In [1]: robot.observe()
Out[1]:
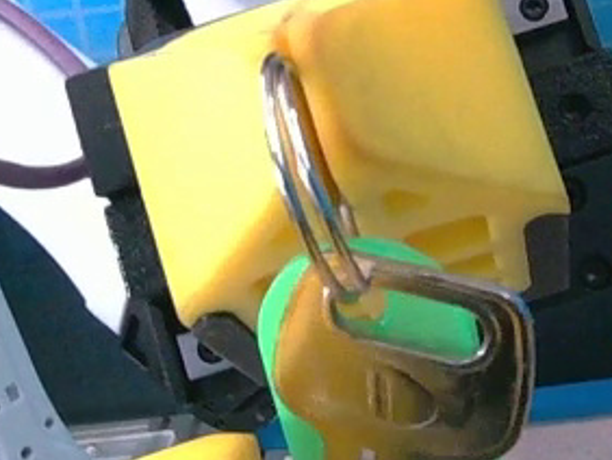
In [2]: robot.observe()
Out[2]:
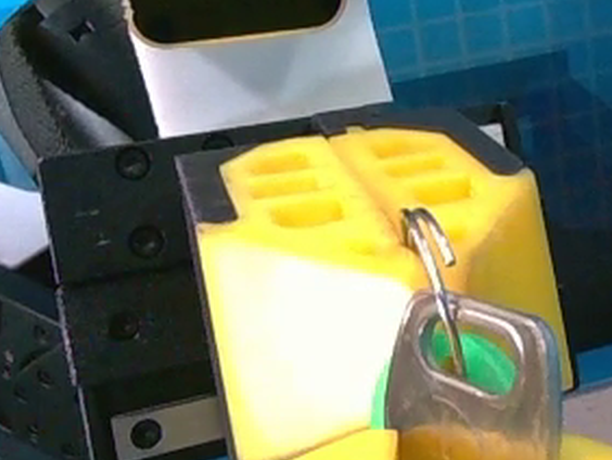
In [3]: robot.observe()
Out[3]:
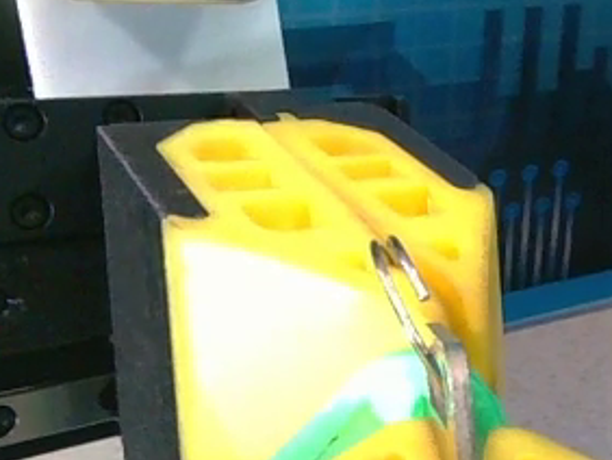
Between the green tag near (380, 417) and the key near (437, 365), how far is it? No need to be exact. 14 mm
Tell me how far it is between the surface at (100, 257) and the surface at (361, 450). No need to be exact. 86 mm
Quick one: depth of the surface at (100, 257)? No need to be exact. 160 mm
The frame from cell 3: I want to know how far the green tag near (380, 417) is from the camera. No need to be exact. 97 mm
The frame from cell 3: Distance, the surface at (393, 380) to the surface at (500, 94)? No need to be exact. 733 mm
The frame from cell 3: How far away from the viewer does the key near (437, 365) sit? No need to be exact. 87 mm
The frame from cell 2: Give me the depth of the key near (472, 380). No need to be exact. 83 mm
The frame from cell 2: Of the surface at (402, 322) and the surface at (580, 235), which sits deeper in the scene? the surface at (580, 235)
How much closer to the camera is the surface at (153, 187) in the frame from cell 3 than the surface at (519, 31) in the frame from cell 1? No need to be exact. 40 mm
